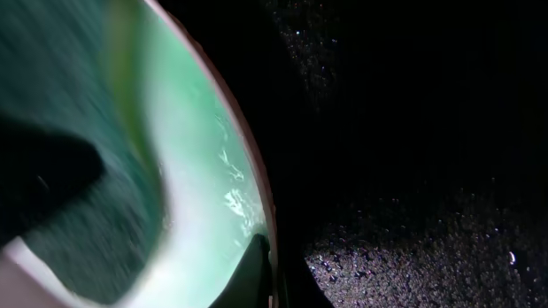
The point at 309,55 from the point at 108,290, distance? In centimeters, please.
Roughly 13.7cm in a straight line.
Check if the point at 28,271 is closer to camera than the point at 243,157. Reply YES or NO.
NO.
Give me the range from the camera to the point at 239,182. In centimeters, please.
It's roughly 9.1cm from the lens.
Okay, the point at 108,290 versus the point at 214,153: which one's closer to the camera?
The point at 214,153 is nearer the lens.
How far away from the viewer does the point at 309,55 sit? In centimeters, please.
Roughly 7.6cm from the viewpoint.
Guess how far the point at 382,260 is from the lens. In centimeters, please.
About 9.0cm from the camera.
